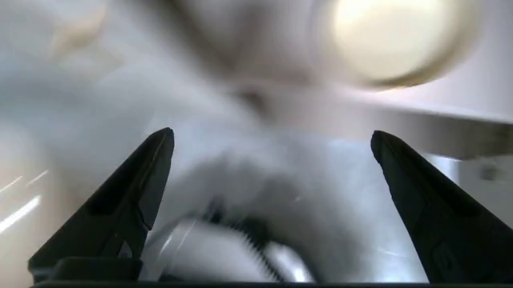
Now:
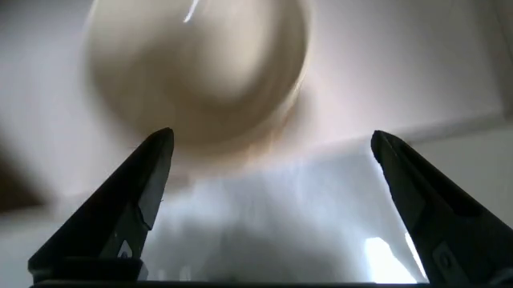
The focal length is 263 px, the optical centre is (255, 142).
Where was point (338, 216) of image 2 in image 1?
[378, 205]
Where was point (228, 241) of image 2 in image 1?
[273, 187]
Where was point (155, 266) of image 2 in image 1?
[205, 182]
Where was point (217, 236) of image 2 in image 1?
[266, 180]
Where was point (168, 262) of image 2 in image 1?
[217, 184]
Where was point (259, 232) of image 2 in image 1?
[303, 191]
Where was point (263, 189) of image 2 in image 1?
[322, 157]
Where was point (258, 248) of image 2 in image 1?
[297, 203]
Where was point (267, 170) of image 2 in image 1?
[332, 143]
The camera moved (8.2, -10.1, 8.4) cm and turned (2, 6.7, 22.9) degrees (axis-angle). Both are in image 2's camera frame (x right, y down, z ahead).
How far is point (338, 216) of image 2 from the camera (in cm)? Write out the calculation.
Same point in image 1: (378, 205)
Lens distortion: small
With the camera's turn undone = (378, 205) rotated by (-2, -6.7, -22.9) degrees = (359, 166)
Shift in y = 166 - 216 = -50 px
Pixels from centre = 166 - 142 = 24 px
Depth = (focal length * move down - pixels from centre * move ahead) / shift = (263 * (-10.1) - 24 * 8.4) / (-50) = (-2656.3 - 201.6) / (-50) = -2857.9 / (-50) = 57.2 cm
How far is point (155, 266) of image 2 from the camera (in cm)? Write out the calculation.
Same point in image 1: (205, 182)
Lens distortion: small
With the camera's turn undone = (205, 182) rotated by (-2, -6.7, -22.9) degrees = (195, 215)
Shift in y = 215 - 266 = -51 px
Pixels from centre = 215 - 142 = 73 px
Depth = (focal length * move down - pixels from centre * move ahead) / shift = (263 * (-10.1) - 73 * 8.4) / (-51) = (-2656.3 - 613.2) / (-51) = -3269.5 / (-51) = 64.1 cm
